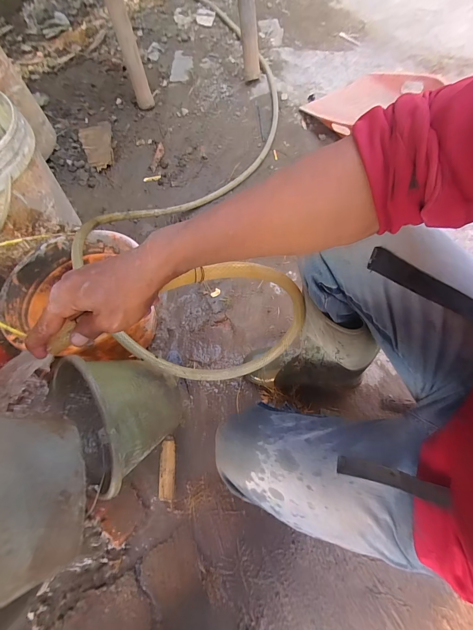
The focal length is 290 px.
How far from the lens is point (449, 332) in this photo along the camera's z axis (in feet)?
1.120

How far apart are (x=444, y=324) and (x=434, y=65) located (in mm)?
1531

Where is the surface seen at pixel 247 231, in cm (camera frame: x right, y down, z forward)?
(1.0, -7.6, 26.6)

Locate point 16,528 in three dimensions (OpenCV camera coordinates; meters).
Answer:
(-0.211, 0.205, 0.280)

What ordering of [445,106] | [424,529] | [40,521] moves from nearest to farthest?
1. [445,106]
2. [40,521]
3. [424,529]

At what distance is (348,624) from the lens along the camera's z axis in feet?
1.782

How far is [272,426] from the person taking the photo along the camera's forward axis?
1.600 ft

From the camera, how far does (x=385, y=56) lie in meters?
1.245

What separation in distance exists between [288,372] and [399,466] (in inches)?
11.60

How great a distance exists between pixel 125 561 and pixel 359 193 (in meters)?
0.755

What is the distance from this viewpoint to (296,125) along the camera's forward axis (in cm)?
109.7

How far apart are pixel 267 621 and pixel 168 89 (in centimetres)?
162.9

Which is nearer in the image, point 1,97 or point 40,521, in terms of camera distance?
point 40,521

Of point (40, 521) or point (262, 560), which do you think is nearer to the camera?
point (40, 521)

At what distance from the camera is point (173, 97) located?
113.8 cm

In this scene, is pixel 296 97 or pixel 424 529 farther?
pixel 296 97

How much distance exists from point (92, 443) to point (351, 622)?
60.1cm

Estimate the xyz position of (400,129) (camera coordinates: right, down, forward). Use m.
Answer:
(0.123, -0.139, 0.220)

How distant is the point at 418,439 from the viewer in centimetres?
39.3

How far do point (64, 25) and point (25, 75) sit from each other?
38.5cm

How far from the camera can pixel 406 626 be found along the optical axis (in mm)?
543

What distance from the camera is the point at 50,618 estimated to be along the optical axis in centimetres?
55.0

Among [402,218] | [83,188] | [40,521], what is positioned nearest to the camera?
[402,218]
